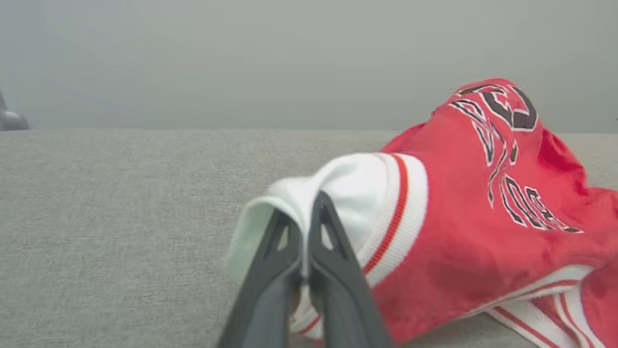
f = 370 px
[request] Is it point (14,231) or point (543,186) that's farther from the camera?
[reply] Point (543,186).
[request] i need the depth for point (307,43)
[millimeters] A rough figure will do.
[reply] 565 mm.
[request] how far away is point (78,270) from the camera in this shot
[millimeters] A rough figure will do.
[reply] 214 mm.
